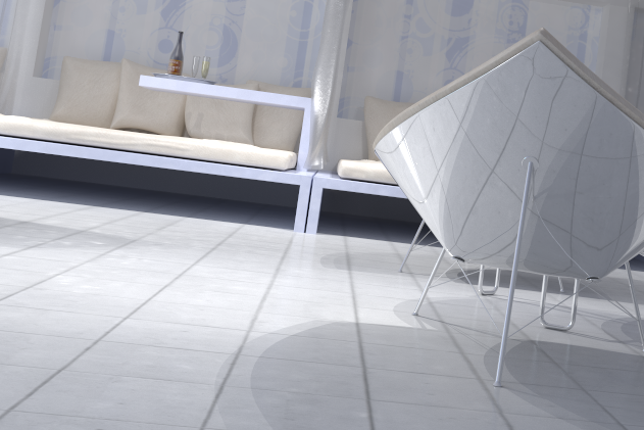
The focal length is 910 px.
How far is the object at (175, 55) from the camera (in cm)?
571.3
